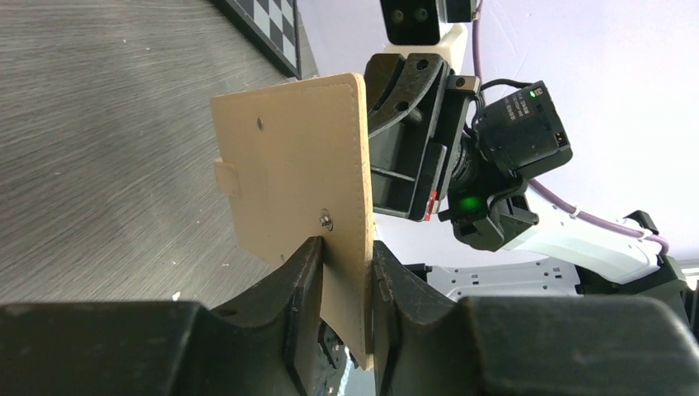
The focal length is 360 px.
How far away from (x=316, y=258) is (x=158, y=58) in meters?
0.277

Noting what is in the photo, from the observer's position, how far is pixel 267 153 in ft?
0.538

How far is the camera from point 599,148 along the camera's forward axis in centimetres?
68.1

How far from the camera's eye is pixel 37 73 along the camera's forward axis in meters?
0.210

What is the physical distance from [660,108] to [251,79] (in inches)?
27.83

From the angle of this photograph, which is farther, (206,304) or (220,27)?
(220,27)

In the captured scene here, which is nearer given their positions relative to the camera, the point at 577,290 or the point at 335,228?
the point at 335,228

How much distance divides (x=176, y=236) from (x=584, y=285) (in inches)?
18.58

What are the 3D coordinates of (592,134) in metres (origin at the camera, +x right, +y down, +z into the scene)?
(0.463, -0.122, 0.672)

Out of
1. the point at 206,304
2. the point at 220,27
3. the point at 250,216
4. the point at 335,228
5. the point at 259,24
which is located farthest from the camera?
the point at 259,24

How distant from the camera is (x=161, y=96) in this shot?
298 mm

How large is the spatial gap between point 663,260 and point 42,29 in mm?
578

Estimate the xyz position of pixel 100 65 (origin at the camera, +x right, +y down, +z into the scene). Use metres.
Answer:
(-0.176, -0.094, 0.250)

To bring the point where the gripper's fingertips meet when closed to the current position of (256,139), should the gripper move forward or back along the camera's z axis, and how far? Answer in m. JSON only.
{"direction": "forward", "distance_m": 0.020}

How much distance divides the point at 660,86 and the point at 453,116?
63.3 centimetres

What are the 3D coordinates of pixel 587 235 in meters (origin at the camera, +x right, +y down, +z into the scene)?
(0.241, 0.037, 0.358)

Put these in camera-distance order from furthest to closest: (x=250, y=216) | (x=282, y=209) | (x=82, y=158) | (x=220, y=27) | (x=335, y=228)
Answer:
(x=220, y=27) > (x=82, y=158) > (x=250, y=216) > (x=282, y=209) > (x=335, y=228)

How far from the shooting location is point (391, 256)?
0.114 m

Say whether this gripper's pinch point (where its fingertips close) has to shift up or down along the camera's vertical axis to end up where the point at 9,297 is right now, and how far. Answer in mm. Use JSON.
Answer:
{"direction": "down", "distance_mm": 32}

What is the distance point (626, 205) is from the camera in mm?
721

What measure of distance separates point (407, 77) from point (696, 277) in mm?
917

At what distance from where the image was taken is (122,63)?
0.266m

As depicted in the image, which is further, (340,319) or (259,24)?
(259,24)

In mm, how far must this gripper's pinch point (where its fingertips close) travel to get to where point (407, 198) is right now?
81

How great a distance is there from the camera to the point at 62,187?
0.695 ft

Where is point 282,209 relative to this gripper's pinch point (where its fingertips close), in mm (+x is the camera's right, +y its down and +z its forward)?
(-28, -13, 17)

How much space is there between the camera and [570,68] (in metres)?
0.629
